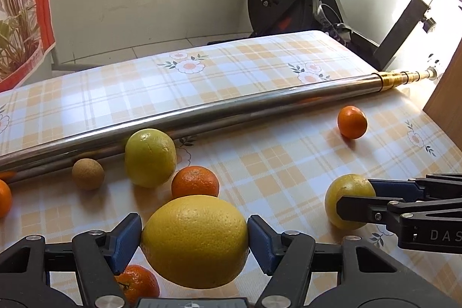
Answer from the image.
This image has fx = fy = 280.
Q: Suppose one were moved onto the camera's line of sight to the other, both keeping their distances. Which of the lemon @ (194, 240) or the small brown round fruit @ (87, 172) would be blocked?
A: the small brown round fruit
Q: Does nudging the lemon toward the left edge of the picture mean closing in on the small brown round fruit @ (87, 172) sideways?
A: yes
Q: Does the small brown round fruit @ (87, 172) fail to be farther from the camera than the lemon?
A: no
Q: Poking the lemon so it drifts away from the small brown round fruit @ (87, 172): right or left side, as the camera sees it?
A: left
